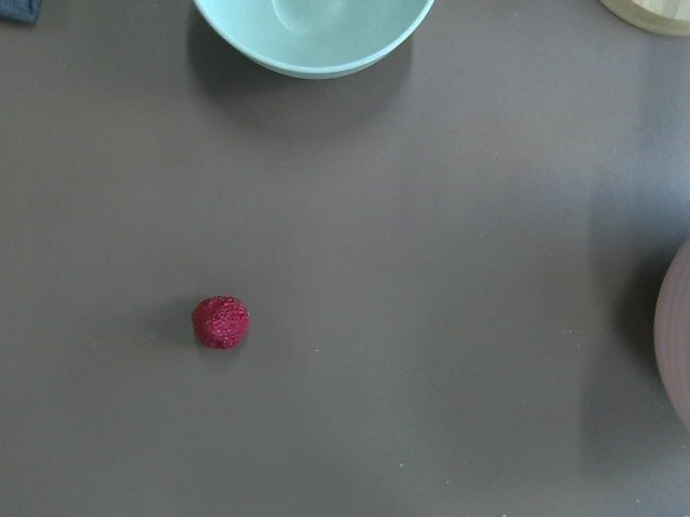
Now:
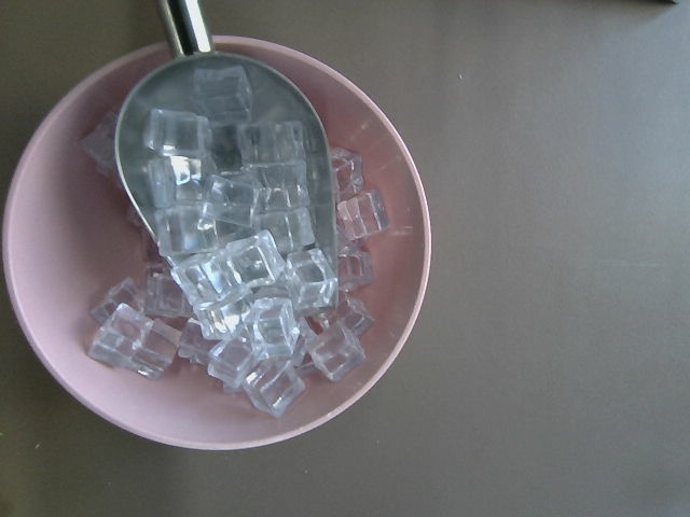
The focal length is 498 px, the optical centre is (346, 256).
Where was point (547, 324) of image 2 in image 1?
out of view
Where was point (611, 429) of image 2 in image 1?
out of view
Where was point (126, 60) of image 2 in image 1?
out of view
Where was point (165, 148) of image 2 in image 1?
out of view
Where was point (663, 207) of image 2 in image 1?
out of view
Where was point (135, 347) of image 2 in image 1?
out of view
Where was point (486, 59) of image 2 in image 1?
out of view
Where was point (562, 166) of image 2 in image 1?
out of view
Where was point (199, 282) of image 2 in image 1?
out of view
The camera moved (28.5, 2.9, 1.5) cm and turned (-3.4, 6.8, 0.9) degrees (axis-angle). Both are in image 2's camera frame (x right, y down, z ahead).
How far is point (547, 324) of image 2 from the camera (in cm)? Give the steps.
Match in image 1: out of view, so can't triangulate
Depth by eye: about 37.3 cm
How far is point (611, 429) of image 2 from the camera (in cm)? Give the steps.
Match in image 1: out of view, so can't triangulate
Depth by eye: about 38.8 cm
